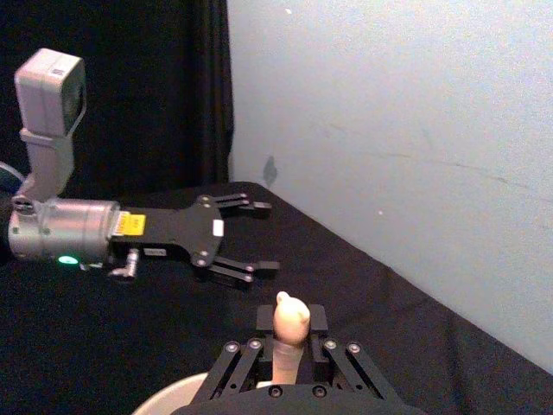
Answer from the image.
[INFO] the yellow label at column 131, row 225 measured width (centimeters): 2.4
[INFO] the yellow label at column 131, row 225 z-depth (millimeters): 303
